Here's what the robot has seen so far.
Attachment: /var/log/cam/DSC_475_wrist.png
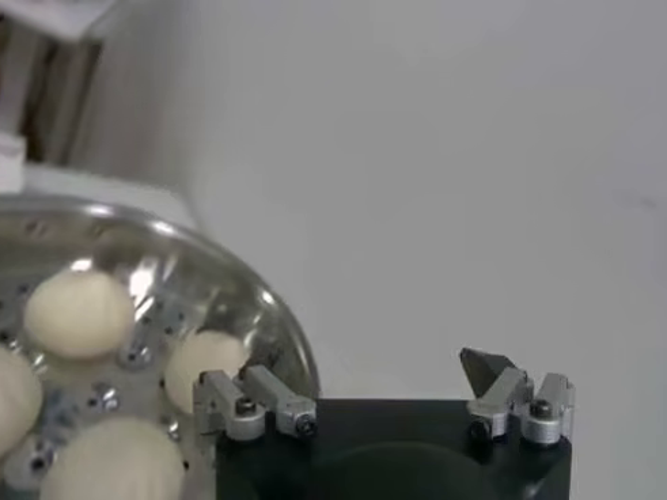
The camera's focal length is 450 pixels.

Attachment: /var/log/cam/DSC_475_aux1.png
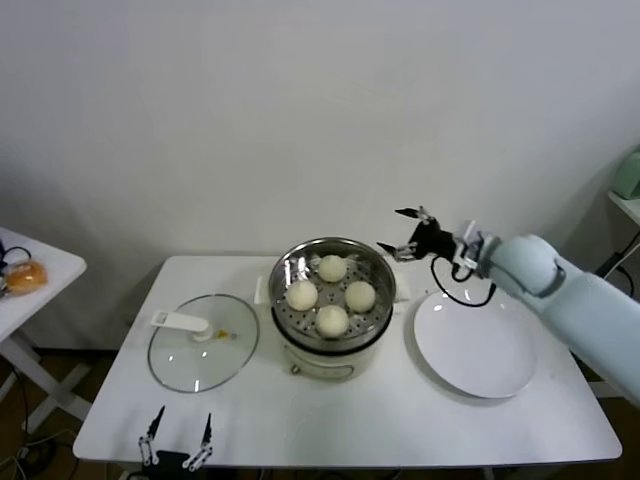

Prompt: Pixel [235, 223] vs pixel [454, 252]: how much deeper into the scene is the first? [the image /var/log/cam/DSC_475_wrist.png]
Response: about 36cm

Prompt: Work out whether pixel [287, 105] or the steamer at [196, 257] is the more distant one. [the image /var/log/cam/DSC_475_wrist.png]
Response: pixel [287, 105]

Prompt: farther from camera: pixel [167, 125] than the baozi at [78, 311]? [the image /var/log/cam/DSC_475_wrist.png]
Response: yes

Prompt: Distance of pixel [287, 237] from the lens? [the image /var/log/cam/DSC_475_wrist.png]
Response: about 69cm

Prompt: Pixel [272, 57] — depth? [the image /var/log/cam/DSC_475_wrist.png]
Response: about 76cm

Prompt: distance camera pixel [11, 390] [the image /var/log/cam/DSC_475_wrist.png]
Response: about 30cm

